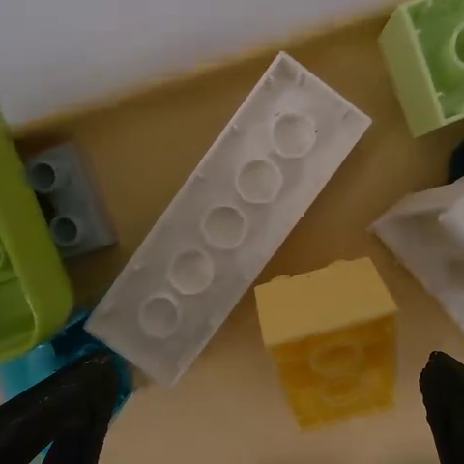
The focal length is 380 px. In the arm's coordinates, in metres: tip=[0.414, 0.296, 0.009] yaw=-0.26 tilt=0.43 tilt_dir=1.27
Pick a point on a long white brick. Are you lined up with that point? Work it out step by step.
Long white brick: at (223, 222)
Going straight down, the gripper lands at: (267, 371)
Gap right in the image ≈ -0.012 m
Gap up in the image ≈ 0.037 m
Image right, in the arm's axes = (cos(yaw), sin(yaw)) = (cos(-0.26), sin(-0.26)) = (0.966, -0.257)
Image up, in the arm's axes = (-sin(yaw), cos(yaw)) = (0.257, 0.966)
Move = gap right · image right + gap up · image up = -0.012 · (0.966, -0.257) + 0.037 · (0.257, 0.966) = (-0.002, 0.039) m
Target = tip + move = (0.414, 0.296) + (-0.002, 0.039) = (0.412, 0.335) m
Distance to move = √((-0.002)² + 0.039²) = 0.039 m
Lined up (within 0.02 m)? 0.039 ≥ 0.02, so no
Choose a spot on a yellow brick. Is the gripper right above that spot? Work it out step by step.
Yellow brick: at (339, 362)
Going straight down, the gripper lands at: (267, 371)
Gap right in the image ≈ 0.018 m
Gap up in the image ≈ 0.001 m
Image right, in the arm's axes = (cos(yaw), sin(yaw)) = (cos(-0.26), sin(-0.26)) = (0.966, -0.257)
Image up, in the arm's axes = (-sin(yaw), cos(yaw)) = (0.257, 0.966)
Move = gap right · image right + gap up · image up = 0.018 · (0.966, -0.257) + 0.001 · (0.257, 0.966) = (0.018, -0.004) m
Target = tip + move = (0.414, 0.296) + (0.018, -0.004) = (0.432, 0.292) m
Distance to move = √(0.018² + (-0.004)²) = 0.018 m
Lined up (within 0.02 m)? 0.018 < 0.02, so yes
